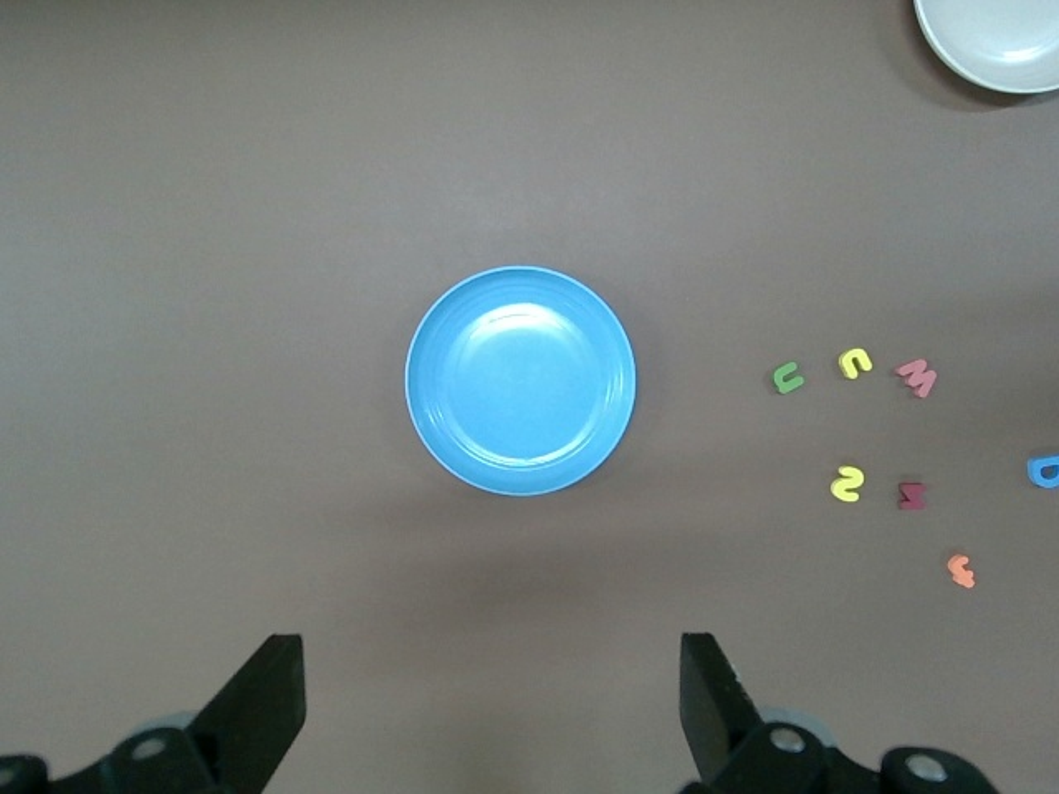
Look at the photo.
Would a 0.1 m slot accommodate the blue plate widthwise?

no

